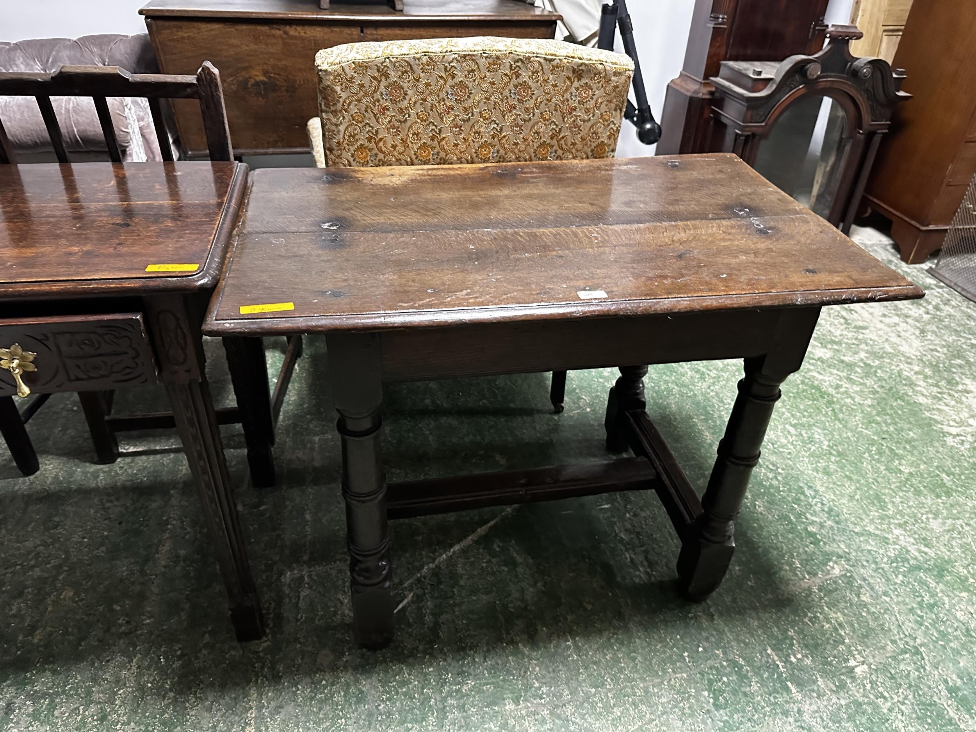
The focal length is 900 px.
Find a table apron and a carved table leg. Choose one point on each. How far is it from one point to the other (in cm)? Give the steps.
Table apron: pixel (573, 344), depth ≈ 124.0 cm
Carved table leg: pixel (205, 451), depth ≈ 129.4 cm
Difference in the image plane ≈ 54.4 cm
Depth difference = 129.4 − 124.0 = 5.4 cm
Straight-line distance = √(difference in the image plane² + depth difference²) = √(54.4² + 5.4²) = 54.7 cm
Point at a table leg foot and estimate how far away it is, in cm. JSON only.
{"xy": [373, 611], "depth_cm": 145.3}
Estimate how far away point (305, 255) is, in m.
1.232
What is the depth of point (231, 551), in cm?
141.0
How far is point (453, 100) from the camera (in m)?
1.572
